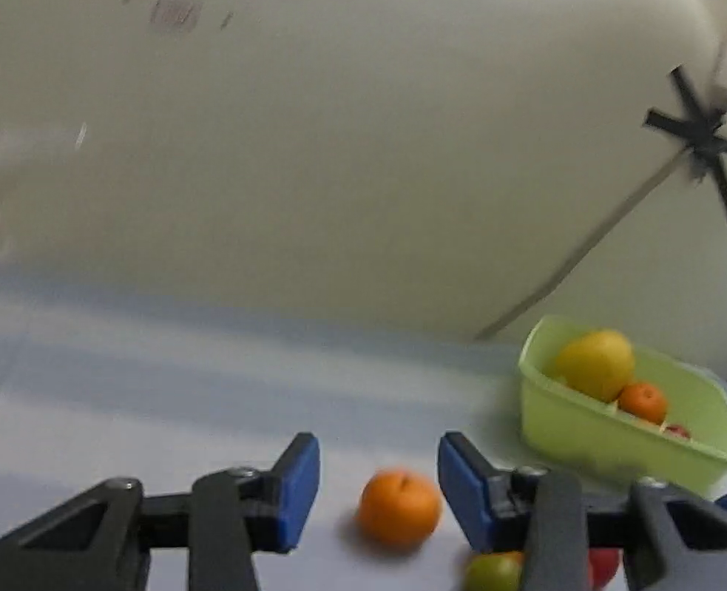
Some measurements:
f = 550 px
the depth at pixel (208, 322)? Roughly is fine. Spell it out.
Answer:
Four hundred seven millimetres
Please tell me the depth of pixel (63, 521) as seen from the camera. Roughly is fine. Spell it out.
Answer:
Seventy-six millimetres
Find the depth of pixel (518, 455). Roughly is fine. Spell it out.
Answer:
Three hundred thirty-eight millimetres
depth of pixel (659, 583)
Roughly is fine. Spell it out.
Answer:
Fifty-nine millimetres
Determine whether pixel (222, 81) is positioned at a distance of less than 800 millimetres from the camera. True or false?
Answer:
True
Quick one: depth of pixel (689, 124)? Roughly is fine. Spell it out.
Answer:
Four hundred sixty-two millimetres
